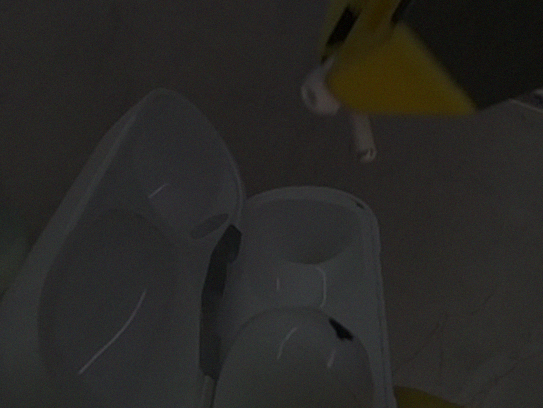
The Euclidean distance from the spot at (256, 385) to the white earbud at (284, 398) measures 0.1 in.
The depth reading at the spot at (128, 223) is 3.0 in.
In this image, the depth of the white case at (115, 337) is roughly 2.6 in.
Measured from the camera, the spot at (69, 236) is 2.6 in away.
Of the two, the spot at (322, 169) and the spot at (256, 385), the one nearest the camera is the spot at (256, 385).
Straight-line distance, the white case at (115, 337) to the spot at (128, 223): 0.6 in.
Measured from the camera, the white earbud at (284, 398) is 2.5 in away.
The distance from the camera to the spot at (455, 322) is 13.1 in.
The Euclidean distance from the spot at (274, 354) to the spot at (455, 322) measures 11.2 in.
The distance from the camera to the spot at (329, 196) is 4.1 in.
